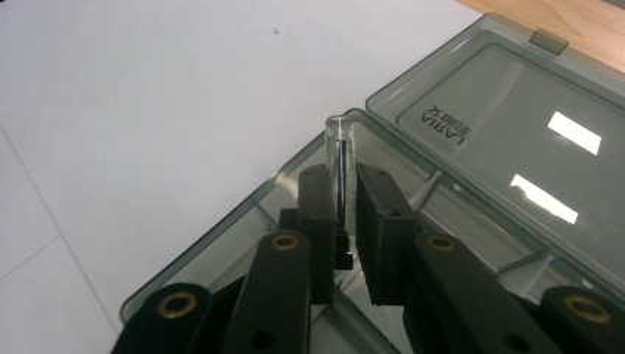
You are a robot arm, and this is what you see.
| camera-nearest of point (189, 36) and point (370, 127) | point (370, 127) |
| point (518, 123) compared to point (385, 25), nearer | point (518, 123) |
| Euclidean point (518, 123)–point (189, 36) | 23 cm |
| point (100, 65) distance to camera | 23 cm |
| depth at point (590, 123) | 18 cm |
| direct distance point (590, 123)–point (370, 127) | 13 cm |
